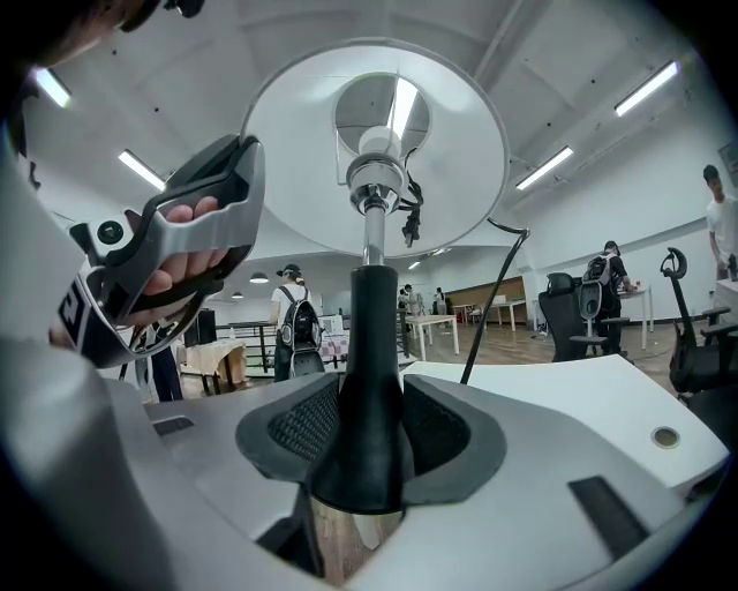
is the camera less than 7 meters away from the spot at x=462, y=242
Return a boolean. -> true
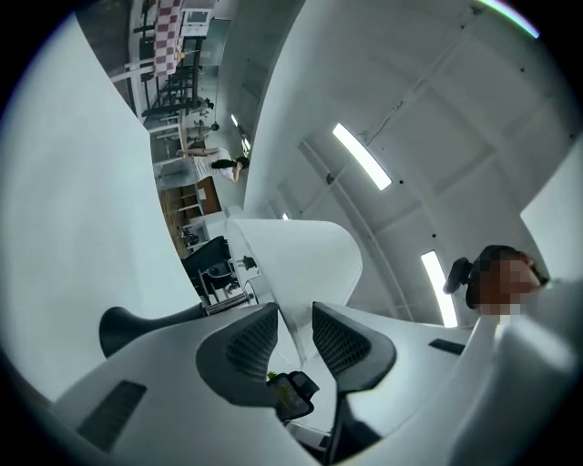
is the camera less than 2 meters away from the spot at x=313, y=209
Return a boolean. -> false
